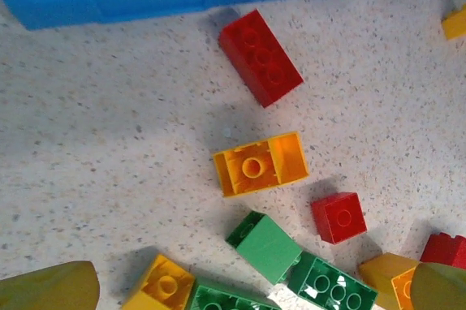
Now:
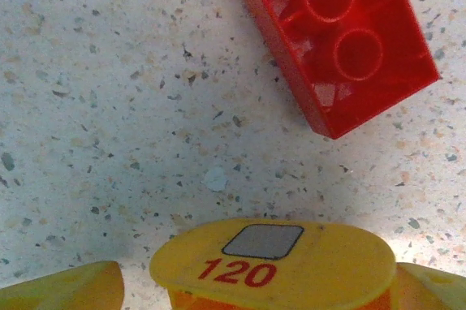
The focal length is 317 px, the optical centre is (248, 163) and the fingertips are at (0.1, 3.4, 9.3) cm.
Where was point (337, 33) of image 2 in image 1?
[267, 68]
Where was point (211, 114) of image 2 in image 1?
[222, 105]
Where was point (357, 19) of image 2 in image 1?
[273, 64]
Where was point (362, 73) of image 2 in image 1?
[278, 81]
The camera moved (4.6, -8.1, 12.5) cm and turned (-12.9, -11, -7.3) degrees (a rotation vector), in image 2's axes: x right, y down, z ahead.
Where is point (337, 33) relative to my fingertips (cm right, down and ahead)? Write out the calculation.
Same point in image 1: (267, 68)
Lens distortion: small
With the camera's turn undone = (267, 68) rotated by (12.9, 11, 7.3) degrees = (354, -14)
Shift in y = -14 − 33 = -47 px
Pixels from centre = -14 − 163 = -177 px
Depth = (focal length × move down − pixels from centre × move ahead) ÷ shift = (317 × (-8.1) − (-177) × 12.5) ÷ (-47) = (-2567.7 − (-2212.5)) ÷ (-47) = -355.2 ÷ (-47) = 7.6 cm
Right of the camera = (x − centre x) × depth ÷ focal length = (337 − 248) × 7.6 ÷ 317 = 2.1 cm
Down from the camera = (y − centre y) × depth ÷ focal length = (33 − 163) × 7.6 ÷ 317 = -3.1 cm
Offset = (right, down, depth) − fingertips = (2.1, -3.1, 7.6) − (0.1, 3.4, 9.3) = (2.0, -6.5, -1.7) cm
Between the fingers? no
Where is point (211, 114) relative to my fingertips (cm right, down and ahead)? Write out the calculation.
Same point in image 1: (222, 105)
Lens distortion: small
With the camera's turn undone = (222, 105) rotated by (12.9, 11, 7.3) degrees = (297, 27)
Shift in y = 27 − 114 = -87 px
Pixels from centre = 27 − 163 = -136 px
Depth = (focal length × move down − pixels from centre × move ahead) ÷ shift = (317 × (-8.1) − (-136) × 12.5) ÷ (-87) = (-2567.7 − (-1700)) ÷ (-87) = -867.7 ÷ (-87) = 10.0 cm
Right of the camera = (x − centre x) × depth ÷ focal length = (211 − 248) × 10.0 ÷ 317 = -1.2 cm
Down from the camera = (y − centre y) × depth ÷ focal length = (114 − 163) × 10.0 ÷ 317 = -1.5 cm
Offset = (right, down, depth) − fingertips = (-1.2, -1.5, 10.0) − (0.1, 3.4, 9.3) = (-1.3, -4.9, 0.7) cm
Between the fingers? no
